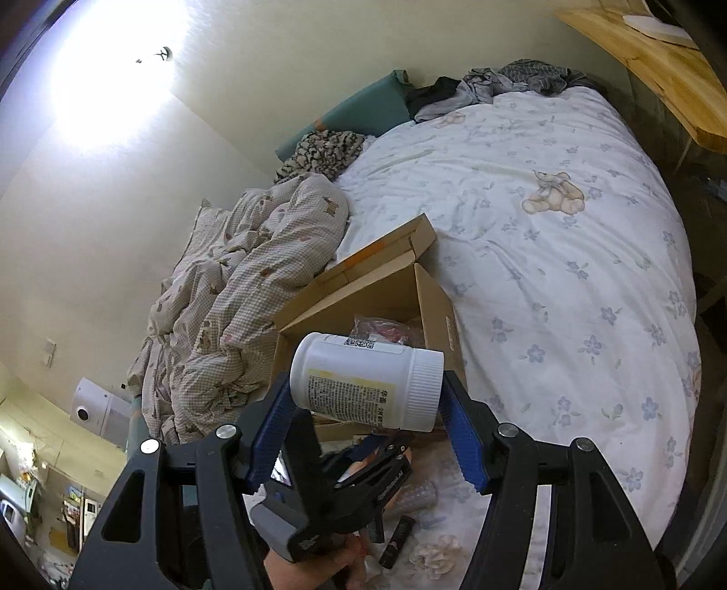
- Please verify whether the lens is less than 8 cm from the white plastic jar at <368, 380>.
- No
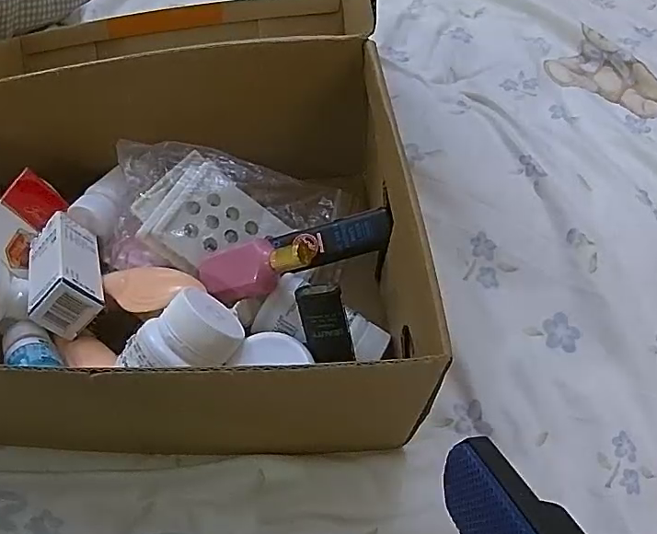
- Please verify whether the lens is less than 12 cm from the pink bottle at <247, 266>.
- No
